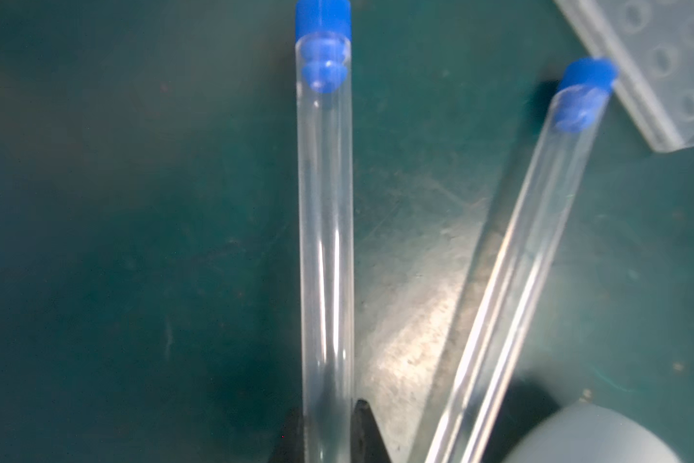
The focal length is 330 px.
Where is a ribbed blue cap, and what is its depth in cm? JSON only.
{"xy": [322, 13], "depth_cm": 8.7}
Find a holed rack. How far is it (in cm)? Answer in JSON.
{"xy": [691, 25], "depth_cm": 9.9}
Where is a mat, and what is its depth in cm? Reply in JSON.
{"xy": [414, 314], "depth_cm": 11.0}
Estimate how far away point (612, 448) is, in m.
0.091
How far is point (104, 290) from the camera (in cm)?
9.9
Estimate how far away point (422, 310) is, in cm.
11.0
